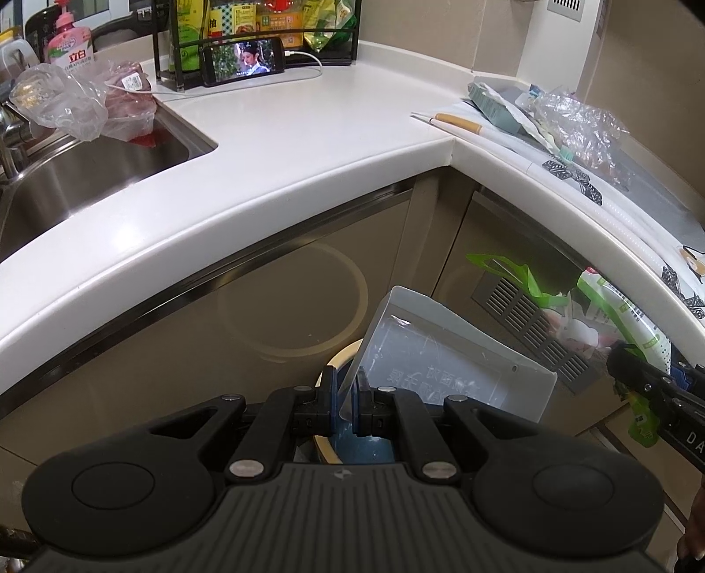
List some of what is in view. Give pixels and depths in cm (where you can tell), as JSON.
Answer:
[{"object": "translucent box", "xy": [445, 353]}, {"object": "counter", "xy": [282, 146], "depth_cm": 29.4}]

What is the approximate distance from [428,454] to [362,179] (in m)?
0.269

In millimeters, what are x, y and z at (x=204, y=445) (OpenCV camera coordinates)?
(-34, 33, 68)

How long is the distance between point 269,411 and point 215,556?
5.4 cm

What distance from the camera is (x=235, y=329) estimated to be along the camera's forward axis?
0.308 m

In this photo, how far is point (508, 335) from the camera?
49.7 cm

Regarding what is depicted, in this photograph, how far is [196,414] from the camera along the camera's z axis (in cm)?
8.4

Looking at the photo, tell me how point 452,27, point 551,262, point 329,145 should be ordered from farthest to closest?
point 452,27 → point 551,262 → point 329,145

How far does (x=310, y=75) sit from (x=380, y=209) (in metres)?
0.395

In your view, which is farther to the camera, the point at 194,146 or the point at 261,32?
the point at 261,32

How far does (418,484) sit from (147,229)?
9.00 inches

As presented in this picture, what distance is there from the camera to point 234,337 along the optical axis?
1.030 ft

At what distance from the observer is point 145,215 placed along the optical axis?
8.27 inches

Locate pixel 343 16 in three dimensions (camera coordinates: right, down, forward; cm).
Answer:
(-1.9, -62.3, 53.2)

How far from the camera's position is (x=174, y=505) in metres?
0.047

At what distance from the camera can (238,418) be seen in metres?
0.090

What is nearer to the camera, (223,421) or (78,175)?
(223,421)

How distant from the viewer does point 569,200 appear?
293 mm
